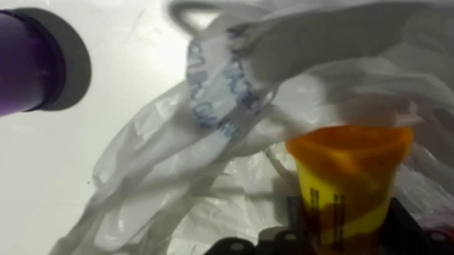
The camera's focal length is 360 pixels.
Measured across, the orange lid seen at (348, 155) comes to 1.8 centimeters.
Lengthwise, the orange lid seen at (348, 155) comes in at around 4.4 centimeters.
